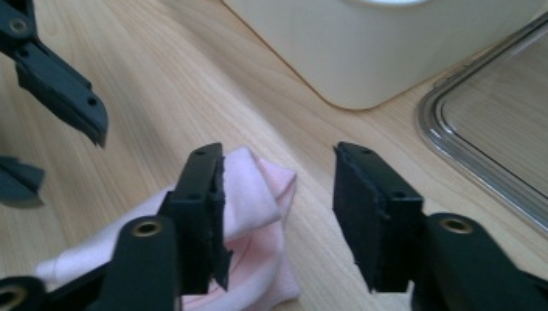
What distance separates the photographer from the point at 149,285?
49mm

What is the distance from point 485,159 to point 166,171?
17.2 centimetres

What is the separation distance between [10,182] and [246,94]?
14.2 cm

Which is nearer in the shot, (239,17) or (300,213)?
(300,213)

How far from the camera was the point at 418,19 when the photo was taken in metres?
0.154

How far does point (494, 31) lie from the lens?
22.3cm

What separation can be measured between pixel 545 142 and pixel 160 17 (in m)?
0.272

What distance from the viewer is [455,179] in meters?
0.185

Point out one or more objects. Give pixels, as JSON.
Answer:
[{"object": "cloth", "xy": [233, 263]}]

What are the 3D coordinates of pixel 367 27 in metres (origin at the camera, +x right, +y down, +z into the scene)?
(0.041, -0.057, 0.152)

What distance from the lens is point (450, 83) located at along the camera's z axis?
22.1cm

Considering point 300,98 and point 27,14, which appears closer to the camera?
point 27,14

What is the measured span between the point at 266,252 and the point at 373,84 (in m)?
0.109

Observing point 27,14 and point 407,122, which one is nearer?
point 27,14

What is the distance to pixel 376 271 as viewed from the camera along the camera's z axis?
7.2cm

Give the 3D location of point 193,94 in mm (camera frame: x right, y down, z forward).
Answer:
(-52, -40, 215)

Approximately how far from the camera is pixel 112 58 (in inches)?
9.18

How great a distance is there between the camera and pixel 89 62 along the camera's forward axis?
23.0 cm
